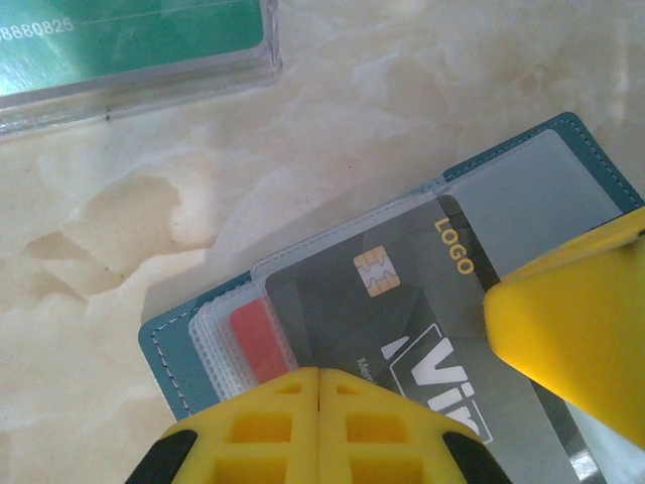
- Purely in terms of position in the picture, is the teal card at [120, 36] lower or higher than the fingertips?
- The teal card at [120, 36] is higher in the picture.
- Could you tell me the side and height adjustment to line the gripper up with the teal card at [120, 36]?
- Roughly 52 millimetres to the left and 76 millimetres up.
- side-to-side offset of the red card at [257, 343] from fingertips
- About 15 millimetres to the left, I think.
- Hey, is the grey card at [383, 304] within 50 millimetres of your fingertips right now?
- Yes.
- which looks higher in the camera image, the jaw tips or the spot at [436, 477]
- The jaw tips are higher in the camera image.
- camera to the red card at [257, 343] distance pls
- I'd estimate 96 millimetres.
